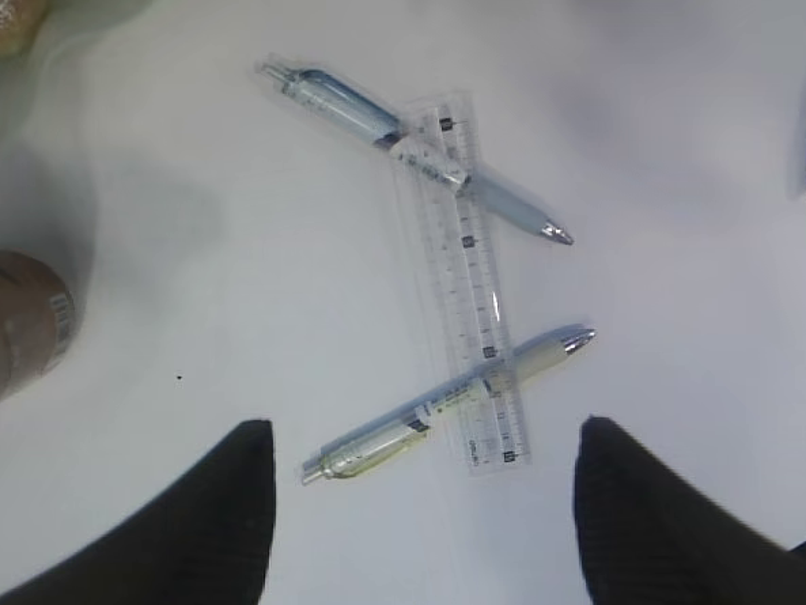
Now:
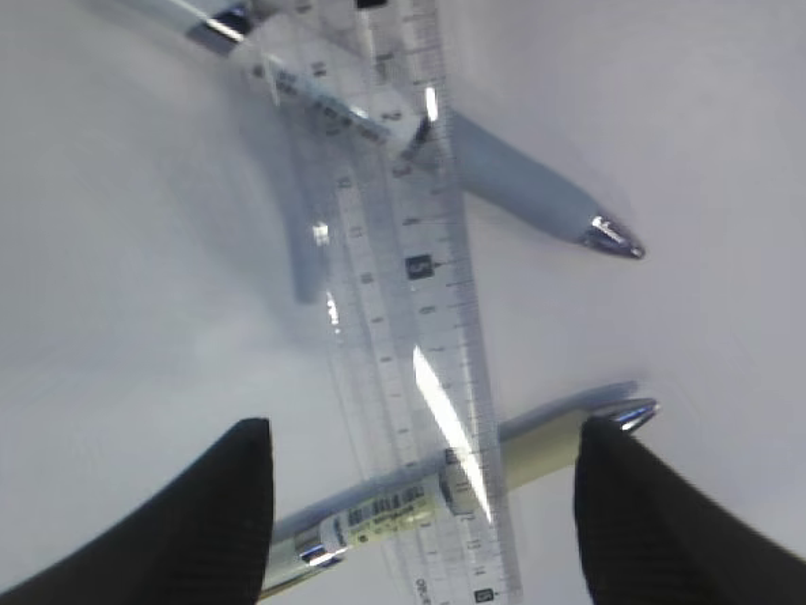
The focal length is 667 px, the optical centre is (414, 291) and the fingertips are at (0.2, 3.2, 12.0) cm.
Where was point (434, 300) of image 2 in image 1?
[475, 259]
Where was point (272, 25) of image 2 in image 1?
[408, 138]
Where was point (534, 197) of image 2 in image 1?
[517, 210]
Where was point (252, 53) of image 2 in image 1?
[399, 149]
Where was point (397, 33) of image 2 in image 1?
[456, 139]
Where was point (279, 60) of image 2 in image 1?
[410, 151]
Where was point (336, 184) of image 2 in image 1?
[430, 202]
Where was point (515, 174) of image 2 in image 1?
[508, 199]
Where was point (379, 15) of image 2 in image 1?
[449, 133]
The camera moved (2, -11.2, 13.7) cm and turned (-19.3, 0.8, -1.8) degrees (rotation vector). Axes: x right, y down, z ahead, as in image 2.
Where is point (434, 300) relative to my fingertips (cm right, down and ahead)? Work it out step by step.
Same point in image 1: (475, 259)
Lens distortion: small
Corrected for the turn = (475, 259) rotated by (19.3, -0.8, 1.8) degrees = (475, 23)
Shift in y = 23 - 300 = -277 px
Pixels from centre = 23 - 291 = -268 px
Depth = (focal length · move down - pixels from centre · move ahead) / shift = (667 · (-11.2) - (-268) · 13.7) / (-277) = (-7470.4 - (-3671.6)) / (-277) = -3798.8 / (-277) = 13.7 cm
Right of the camera = (x - centre x) · depth / focal length = (434 - 414) · 13.7 / 667 = 0.4 cm
Down from the camera = (y - centre y) · depth / focal length = (300 - 291) · 13.7 / 667 = 0.2 cm
From the fingertips = (right, down, depth) - fingertips = (0.4, 0.2, 13.7) - (0.2, 3.2, 12.0) = (0.2, -3.0, 1.7) cm
Would closing now pinch that exact spot? no
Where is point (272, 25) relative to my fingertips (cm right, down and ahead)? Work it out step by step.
Same point in image 1: (408, 138)
Lens distortion: small
Corrected for the turn = (408, 138) rotated by (19.3, -0.8, 1.8) degrees = (406, -130)
Shift in y = -130 - 25 = -155 px
Pixels from centre = -130 - 291 = -421 px
Depth = (focal length · move down - pixels from centre · move ahead) / shift = (667 · (-11.2) - (-421) · 13.7) / (-155) = (-7470.4 - (-5767.7)) / (-155) = -1702.7 / (-155) = 11.0 cm
Right of the camera = (x - centre x) · depth / focal length = (272 - 414) · 11.0 / 667 = -2.3 cm
Down from the camera = (y - centre y) · depth / focal length = (25 - 291) · 11.0 / 667 = -4.4 cm
From the fingertips = (right, down, depth) - fingertips = (-2.3, -4.4, 11.0) - (0.2, 3.2, 12.0) = (-2.5, -7.6, -1.0) cm
Would closing now pinch that exact spot? no
